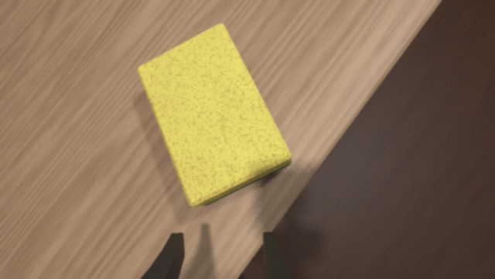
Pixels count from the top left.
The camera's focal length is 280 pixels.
**Question:** Does the extended centerline of the gripper come within 0.03m of the sponge? (Y/N)
**Answer:** N

**Question:** Side of the spot at (316, 27) with respect to the end effector: left or right?
**Answer:** right

**Question:** Figure out the three-component gripper-frame offset to the spot at (20, 260). Give it in meters.
**Answer:** left by 0.145, down by 0.054, forward by 0.056

**Question:** Which direction and how far sideways to align the fingertips with the spot at (332, 64), in meters?
**Answer:** right by 0.067

**Question:** How far must you still advance to be level with the sponge, in meters?
**Answer:** 0.052

**Question:** What's the approach-axis offset to the spot at (332, 64) from the fingertips, in meters?
**Answer:** 0.082

**Question:** Vertical offset of the spot at (332, 64) w.r.t. gripper axis, end-effector frame. Give it in meters.
**Answer:** up by 0.075

